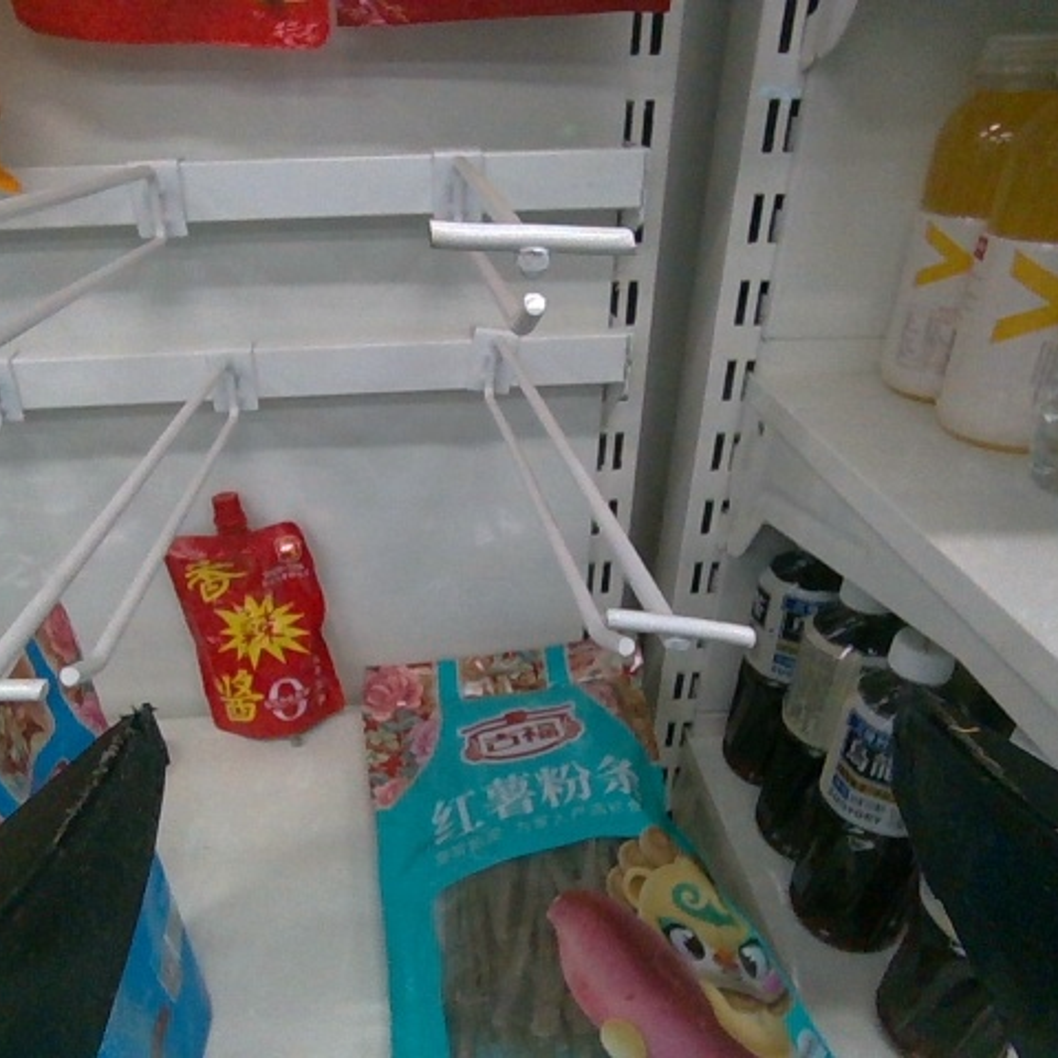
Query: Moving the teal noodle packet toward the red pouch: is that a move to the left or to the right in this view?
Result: Left
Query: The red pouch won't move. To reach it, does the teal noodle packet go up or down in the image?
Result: Up
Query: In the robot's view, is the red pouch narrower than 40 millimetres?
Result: No
